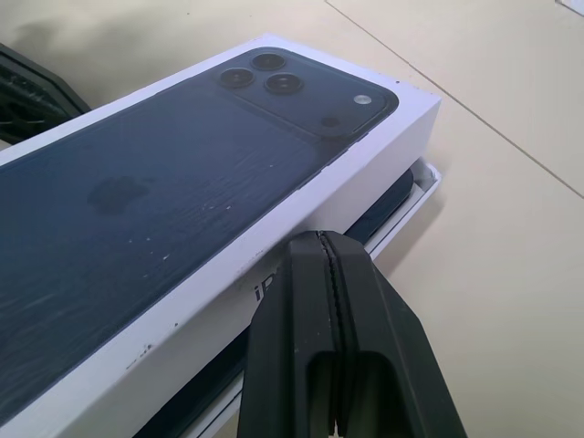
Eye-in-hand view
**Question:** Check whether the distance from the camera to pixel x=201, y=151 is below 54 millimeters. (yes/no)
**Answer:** no

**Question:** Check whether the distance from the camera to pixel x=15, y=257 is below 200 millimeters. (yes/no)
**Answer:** yes

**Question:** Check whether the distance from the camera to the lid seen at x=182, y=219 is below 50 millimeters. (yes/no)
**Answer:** no

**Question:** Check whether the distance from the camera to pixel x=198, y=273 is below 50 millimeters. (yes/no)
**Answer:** no

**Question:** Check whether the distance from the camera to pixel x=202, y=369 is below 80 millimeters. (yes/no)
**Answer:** no

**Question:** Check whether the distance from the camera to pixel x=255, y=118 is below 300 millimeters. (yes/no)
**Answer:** yes

